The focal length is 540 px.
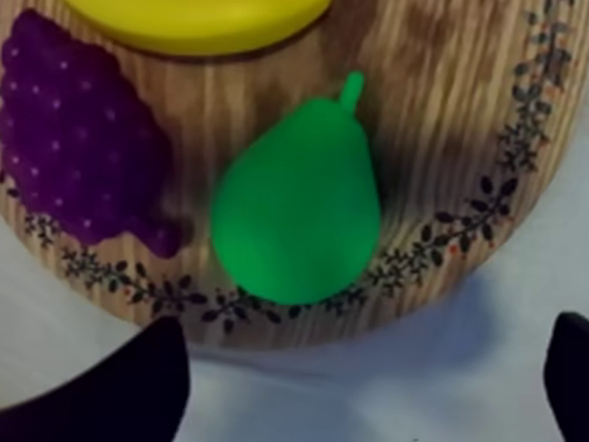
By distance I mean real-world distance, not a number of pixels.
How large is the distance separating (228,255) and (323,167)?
2.07 inches

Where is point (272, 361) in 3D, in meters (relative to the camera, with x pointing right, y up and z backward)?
(-0.013, -0.076, -0.287)

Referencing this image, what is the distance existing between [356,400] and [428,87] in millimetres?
171

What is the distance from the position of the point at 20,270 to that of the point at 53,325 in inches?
1.49

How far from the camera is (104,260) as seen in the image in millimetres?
272

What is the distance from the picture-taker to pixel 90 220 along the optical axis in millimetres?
223

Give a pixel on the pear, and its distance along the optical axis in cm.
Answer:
[295, 214], 20.4 cm

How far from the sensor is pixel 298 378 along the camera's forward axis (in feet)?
0.946

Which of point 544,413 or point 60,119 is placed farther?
point 544,413

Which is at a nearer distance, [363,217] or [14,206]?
[363,217]

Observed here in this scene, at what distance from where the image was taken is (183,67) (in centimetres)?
25.3

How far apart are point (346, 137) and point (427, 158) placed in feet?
0.166

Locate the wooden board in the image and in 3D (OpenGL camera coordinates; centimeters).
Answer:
(451, 94), at (7.1, 5.9, -23.6)

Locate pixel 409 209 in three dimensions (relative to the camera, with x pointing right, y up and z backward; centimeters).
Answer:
(5.4, 0.6, -25.1)

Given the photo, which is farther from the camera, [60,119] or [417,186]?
[417,186]

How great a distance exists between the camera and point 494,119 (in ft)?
0.757

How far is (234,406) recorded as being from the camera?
0.297 meters

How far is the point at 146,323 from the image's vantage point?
27.8 cm

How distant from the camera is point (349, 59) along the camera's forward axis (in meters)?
0.242

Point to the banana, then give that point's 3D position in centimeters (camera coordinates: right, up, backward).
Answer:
(185, 6), at (-4.8, 9.1, -21.4)
